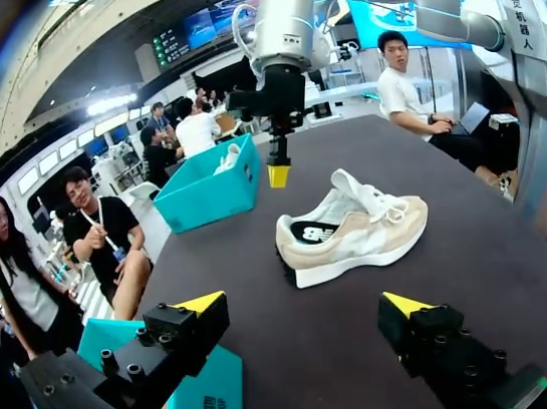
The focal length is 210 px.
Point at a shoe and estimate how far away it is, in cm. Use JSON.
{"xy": [360, 226], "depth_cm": 30.5}
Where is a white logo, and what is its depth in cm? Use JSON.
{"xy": [316, 235], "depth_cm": 34.2}
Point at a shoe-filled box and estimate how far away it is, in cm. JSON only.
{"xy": [198, 197], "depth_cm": 54.9}
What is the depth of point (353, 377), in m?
0.22
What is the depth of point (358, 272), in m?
0.35
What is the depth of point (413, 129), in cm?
111.4
